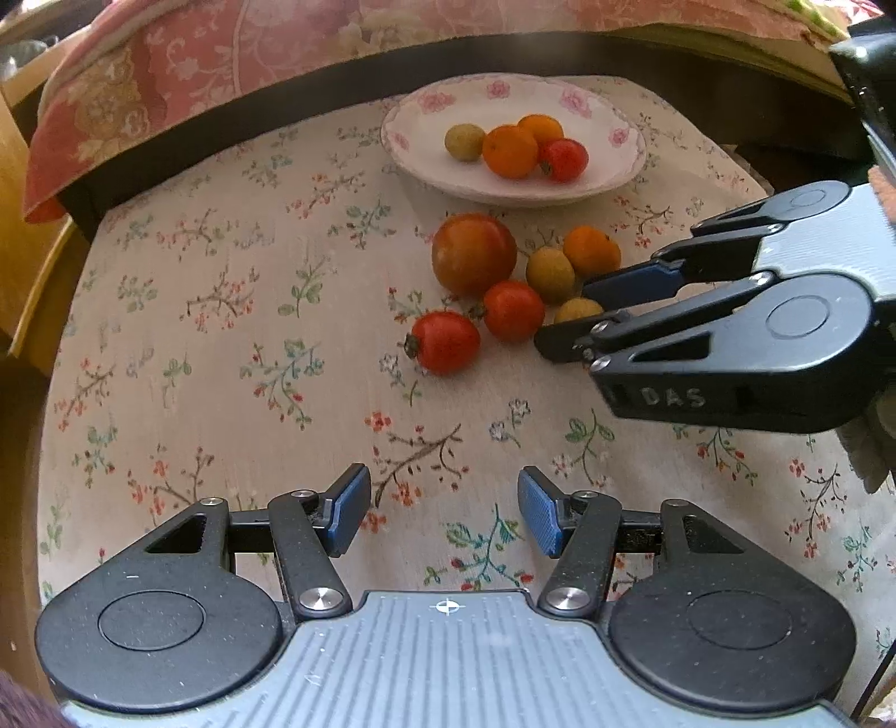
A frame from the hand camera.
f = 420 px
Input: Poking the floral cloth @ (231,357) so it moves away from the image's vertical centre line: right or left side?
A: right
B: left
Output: A
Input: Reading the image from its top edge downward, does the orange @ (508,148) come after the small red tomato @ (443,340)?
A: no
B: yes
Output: A
